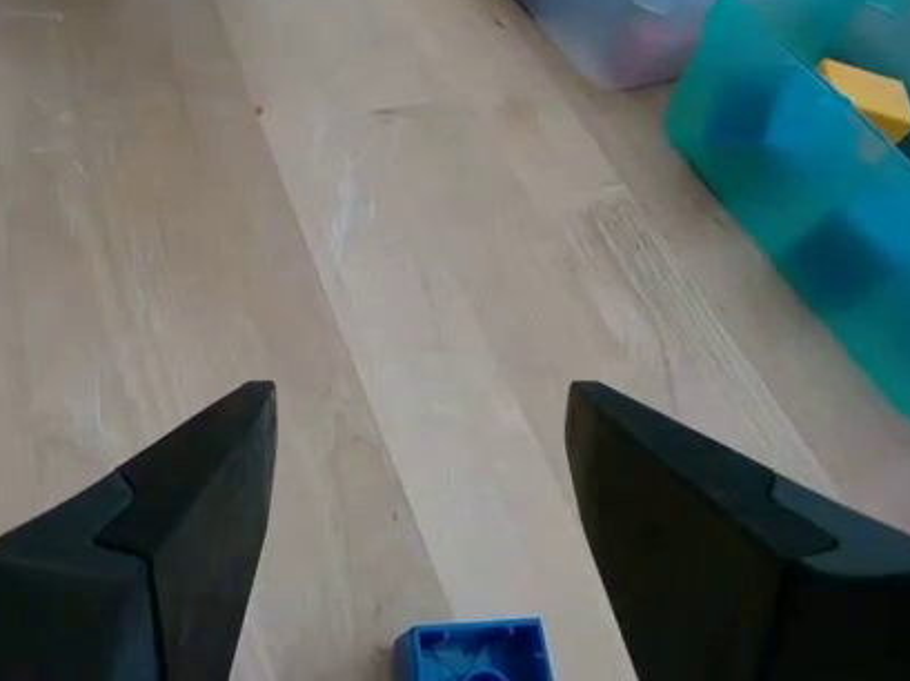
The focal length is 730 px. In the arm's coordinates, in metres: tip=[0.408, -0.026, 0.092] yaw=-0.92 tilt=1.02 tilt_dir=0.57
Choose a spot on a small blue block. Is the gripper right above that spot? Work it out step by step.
Small blue block: pixel (466, 648)
Spot straight below the gripper: (346, 585)
Error right in the picture ~ 0.027 m
Error up in the picture ~ -0.017 m
Picture right, in the arm's axes = (cos(yaw), sin(yaw)) = (cos(-0.92), sin(-0.92)) = (0.606, -0.796)
Picture up, in the arm's axes = (-sin(yaw), cos(yaw)) = (0.796, 0.606)
Move = error right * picture right + error up * picture up = 0.027 * (0.606, -0.796) + (-0.017) * (0.796, 0.606) = (0.003, -0.032) m
Target = tip + move = (0.408, -0.026) + (0.003, -0.032) = (0.411, -0.058) m
Length of the move = sqrt(0.003**2 + (-0.032)**2) = 0.032 m
Lined up (within 0.02 m)? 0.032 >= 0.02, so no
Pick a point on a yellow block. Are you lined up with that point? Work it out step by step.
Yellow block: pixel (875, 92)
Spot straight below the gripper: (346, 585)
Error right in the picture ~ 0.231 m
Error up in the picture ~ 0.209 m
Picture right, in the arm's axes = (cos(yaw), sin(yaw)) = (cos(-0.92), sin(-0.92)) = (0.606, -0.796)
Picture up, in the arm's axes = (-sin(yaw), cos(yaw)) = (0.796, 0.606)
Move = error right * picture right + error up * picture up = 0.231 * (0.606, -0.796) + 0.209 * (0.796, 0.606) = (0.306, -0.057) m
Target = tip + move = (0.408, -0.026) + (0.306, -0.057) = (0.714, -0.083) m
Length of the move = sqrt(0.306**2 + (-0.057)**2) = 0.311 m
Lined up (within 0.02 m)? 0.311 >= 0.02, so no
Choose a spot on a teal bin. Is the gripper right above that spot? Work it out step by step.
Teal bin: pixel (906, 232)
Spot straight below the gripper: (346, 585)
Error right in the picture ~ 0.180 m
Error up in the picture ~ 0.106 m
Picture right, in the arm's axes = (cos(yaw), sin(yaw)) = (cos(-0.92), sin(-0.92)) = (0.606, -0.796)
Picture up, in the arm's axes = (-sin(yaw), cos(yaw)) = (0.796, 0.606)
Move = error right * picture right + error up * picture up = 0.180 * (0.606, -0.796) + 0.106 * (0.796, 0.606) = (0.193, -0.079) m
Target = tip + move = (0.408, -0.026) + (0.193, -0.079) = (0.601, -0.105) m
Length of the move = sqrt(0.193**2 + (-0.079)**2) = 0.209 m
Lined up (within 0.02 m)? 0.209 >= 0.02, so no
